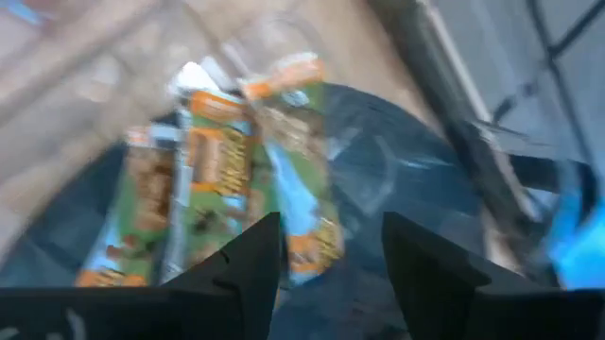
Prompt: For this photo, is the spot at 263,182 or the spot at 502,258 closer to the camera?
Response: the spot at 263,182

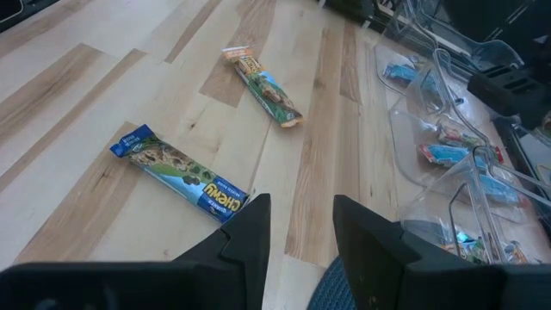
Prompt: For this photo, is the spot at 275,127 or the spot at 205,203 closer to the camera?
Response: the spot at 205,203

